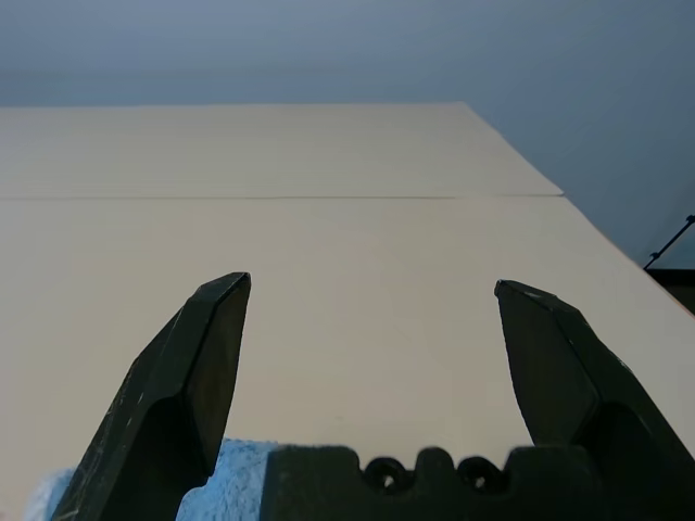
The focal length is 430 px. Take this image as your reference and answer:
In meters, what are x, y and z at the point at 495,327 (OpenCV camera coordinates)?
(0.102, 0.045, 0.284)

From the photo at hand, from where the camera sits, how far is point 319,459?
0.060 meters

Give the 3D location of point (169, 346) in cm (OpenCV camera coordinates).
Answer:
(-3.3, 1.7, 8.1)

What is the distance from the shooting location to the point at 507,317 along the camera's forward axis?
0.377 ft

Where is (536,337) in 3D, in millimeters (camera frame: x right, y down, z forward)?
(45, 18, 99)

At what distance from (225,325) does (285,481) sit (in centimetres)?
4.7

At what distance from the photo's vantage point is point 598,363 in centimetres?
8.2

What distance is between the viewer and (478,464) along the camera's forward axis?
0.204 feet

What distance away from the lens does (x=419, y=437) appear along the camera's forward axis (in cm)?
21.2

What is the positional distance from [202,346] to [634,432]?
79mm

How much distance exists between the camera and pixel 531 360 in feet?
0.332

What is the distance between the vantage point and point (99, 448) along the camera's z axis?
64mm

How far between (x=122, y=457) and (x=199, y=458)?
0.024 metres

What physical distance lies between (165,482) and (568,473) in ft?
0.212

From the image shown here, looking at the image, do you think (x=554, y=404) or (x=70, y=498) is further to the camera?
(x=554, y=404)

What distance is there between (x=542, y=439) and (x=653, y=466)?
27 mm

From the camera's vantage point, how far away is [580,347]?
85 millimetres

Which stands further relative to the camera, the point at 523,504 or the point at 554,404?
the point at 554,404

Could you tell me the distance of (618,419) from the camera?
2.95 inches

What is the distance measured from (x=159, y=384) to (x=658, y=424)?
85 mm
